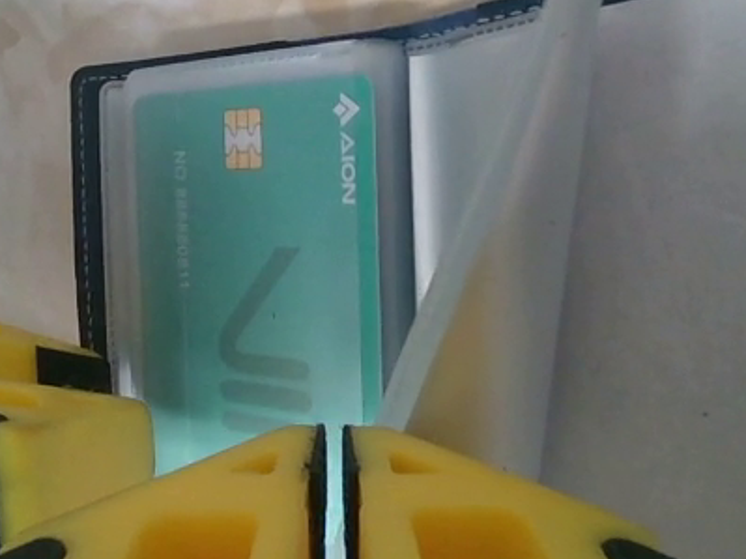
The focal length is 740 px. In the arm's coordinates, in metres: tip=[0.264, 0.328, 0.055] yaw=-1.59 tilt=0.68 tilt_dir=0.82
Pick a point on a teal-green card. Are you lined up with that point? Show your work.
Teal-green card: at (253, 174)
Going straight down, the gripper lands at: (437, 395)
Error right in the picture ≈ -0.034 m
Error up in the picture ≈ 0.036 m
Picture right, in the arm's axes = (cos(yaw), sin(yaw)) = (cos(-1.59), sin(-1.59)) = (-0.019, -1.000)
Picture up, in the arm's axes = (-sin(yaw), cos(yaw)) = (1.000, -0.019)
Move = error right * picture right + error up * picture up = -0.034 * (-0.019, -1.000) + 0.036 * (1.000, -0.019) = (0.037, 0.033) m
Target = tip + move = (0.264, 0.328) + (0.037, 0.033) = (0.301, 0.361) m
Distance to move = sqrt(0.037^2 + 0.033^2) = 0.050 m
Lined up (within 0.02 m)? 0.050 >= 0.02, so no
